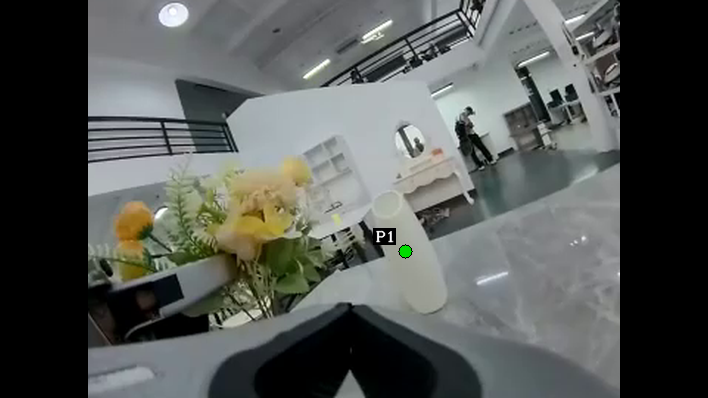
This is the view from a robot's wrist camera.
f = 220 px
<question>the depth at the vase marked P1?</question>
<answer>~33.2 cm</answer>
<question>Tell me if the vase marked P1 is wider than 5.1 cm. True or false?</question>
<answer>true</answer>
